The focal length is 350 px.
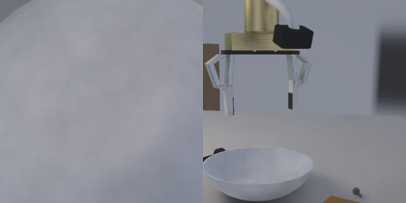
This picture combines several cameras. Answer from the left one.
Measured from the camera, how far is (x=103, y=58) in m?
0.229

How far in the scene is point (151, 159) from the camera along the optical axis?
253 millimetres

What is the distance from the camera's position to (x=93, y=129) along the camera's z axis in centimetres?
24.7

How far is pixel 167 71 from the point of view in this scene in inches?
9.07

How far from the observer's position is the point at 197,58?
21.3 centimetres

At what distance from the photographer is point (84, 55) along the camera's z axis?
0.228m

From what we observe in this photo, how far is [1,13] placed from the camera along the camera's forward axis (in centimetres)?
22.4

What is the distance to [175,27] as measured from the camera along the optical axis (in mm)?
201
